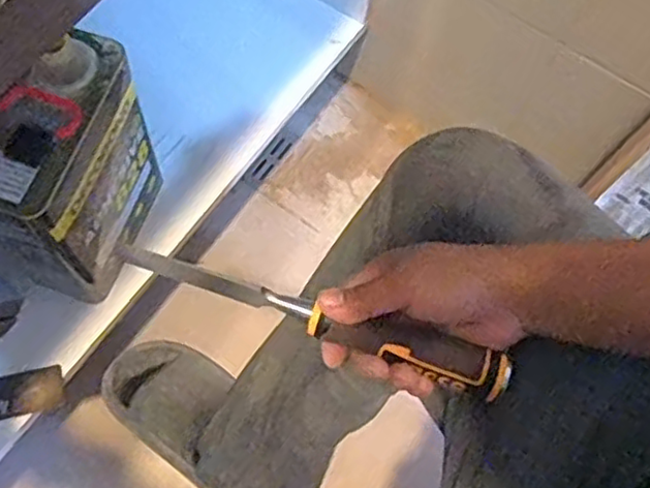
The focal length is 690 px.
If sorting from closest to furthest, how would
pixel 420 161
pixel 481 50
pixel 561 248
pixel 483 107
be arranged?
pixel 561 248
pixel 420 161
pixel 481 50
pixel 483 107

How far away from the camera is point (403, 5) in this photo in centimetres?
83.1

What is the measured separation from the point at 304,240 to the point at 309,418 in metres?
0.31

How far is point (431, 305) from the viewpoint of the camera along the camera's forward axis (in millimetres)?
443

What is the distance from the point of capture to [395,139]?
3.356 ft

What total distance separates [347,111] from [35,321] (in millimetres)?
525

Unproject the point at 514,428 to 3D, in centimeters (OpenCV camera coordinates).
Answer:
(11.8, 11.4, 44.3)

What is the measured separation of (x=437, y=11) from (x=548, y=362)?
0.50m

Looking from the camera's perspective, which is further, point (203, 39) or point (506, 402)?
point (203, 39)

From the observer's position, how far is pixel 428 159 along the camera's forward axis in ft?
1.80

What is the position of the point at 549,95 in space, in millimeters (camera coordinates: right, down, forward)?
(266, -176, 810)

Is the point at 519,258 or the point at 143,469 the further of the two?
the point at 143,469

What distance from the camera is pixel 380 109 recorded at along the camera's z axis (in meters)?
1.03

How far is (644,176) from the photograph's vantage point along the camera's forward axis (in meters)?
0.64

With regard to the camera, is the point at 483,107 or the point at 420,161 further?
the point at 483,107

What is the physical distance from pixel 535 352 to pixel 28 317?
591 millimetres

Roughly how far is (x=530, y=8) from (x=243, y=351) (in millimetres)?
553

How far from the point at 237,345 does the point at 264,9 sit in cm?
44.4

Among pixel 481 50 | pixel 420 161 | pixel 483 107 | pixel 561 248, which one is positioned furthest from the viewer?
pixel 483 107

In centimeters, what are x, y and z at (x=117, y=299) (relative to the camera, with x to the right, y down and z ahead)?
(-23.1, 6.1, 76.5)

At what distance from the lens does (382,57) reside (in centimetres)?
93.6

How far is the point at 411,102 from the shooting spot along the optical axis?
3.220ft

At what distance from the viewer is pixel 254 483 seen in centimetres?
72.2
